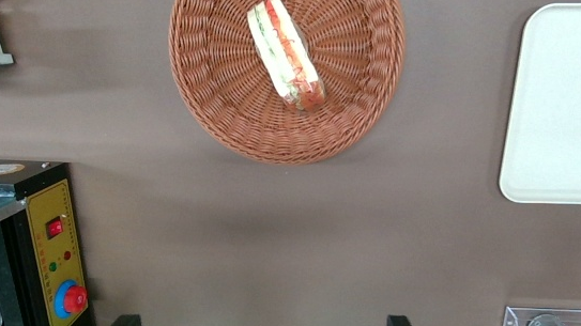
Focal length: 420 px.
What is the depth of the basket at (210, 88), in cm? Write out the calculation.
Physical span ≈ 29.3 cm
Edges: (169, 45), (404, 45)
Span in pixels = 404 − 169 = 235 px
Distance from the camera = focal length × physical span ÷ span in pixels = 420 × 29.3 ÷ 235 = 52.4 cm
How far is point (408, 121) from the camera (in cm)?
58.4
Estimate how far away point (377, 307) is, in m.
0.683
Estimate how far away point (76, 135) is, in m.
0.627
